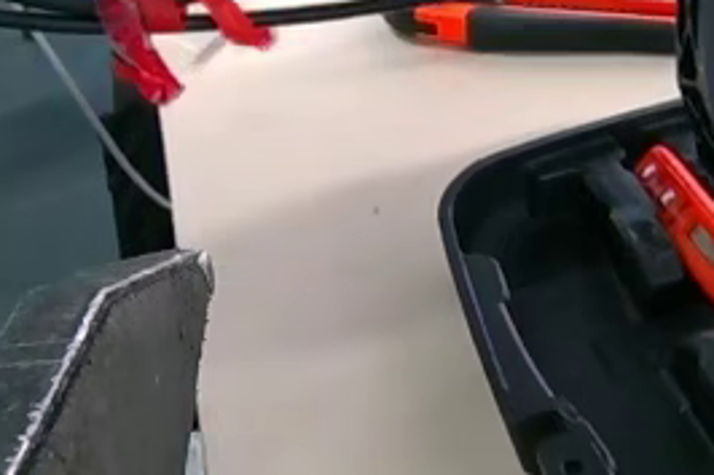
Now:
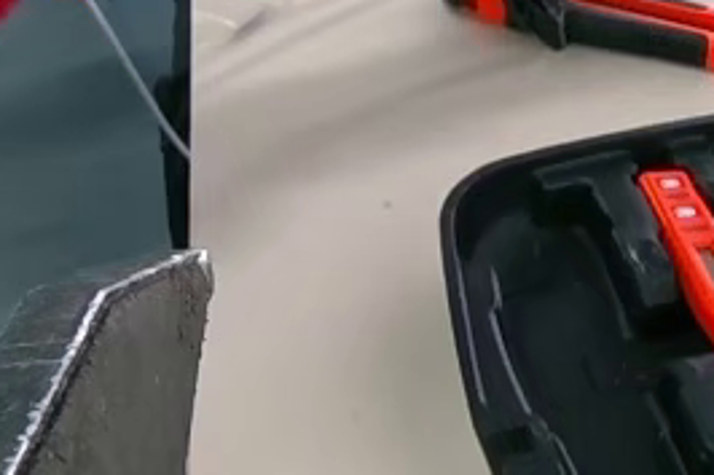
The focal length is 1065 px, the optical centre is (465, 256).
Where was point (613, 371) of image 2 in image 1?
[626, 352]
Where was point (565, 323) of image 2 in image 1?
[572, 309]
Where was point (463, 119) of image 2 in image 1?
[440, 121]
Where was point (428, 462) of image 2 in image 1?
[453, 459]
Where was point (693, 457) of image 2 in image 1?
out of view
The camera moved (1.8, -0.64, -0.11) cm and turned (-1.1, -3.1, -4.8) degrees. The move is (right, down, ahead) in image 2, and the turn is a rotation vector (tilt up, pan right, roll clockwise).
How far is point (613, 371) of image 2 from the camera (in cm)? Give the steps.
In image 1: (626, 352)
Lens distortion: small
With the camera's turn undone = (626, 352) rotated by (1.1, 3.1, 4.8) degrees = (677, 348)
Disparity in x = 677 - 613 = 64 px
Pixels from centre = 677 - 465 = 212 px
Depth = (focal length × move right - pixels from centre × move ahead) / disparity = (1065 × 1.8 - 212 × (-0.11)) / 64 = (1917 - (-23.32)) / 64 = 1940.32 / 64 = 30.3 cm
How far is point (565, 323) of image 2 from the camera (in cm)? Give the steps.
In image 1: (572, 309)
Lens distortion: small
With the camera's turn undone = (572, 309) rotated by (1.1, 3.1, 4.8) degrees = (626, 300)
Disparity in x = 626 - 565 = 61 px
Pixels from centre = 626 - 465 = 161 px
Depth = (focal length × move right - pixels from centre × move ahead) / disparity = (1065 × 1.8 - 161 × (-0.11)) / 61 = (1917 - (-17.71)) / 61 = 1934.71 / 61 = 31.7 cm
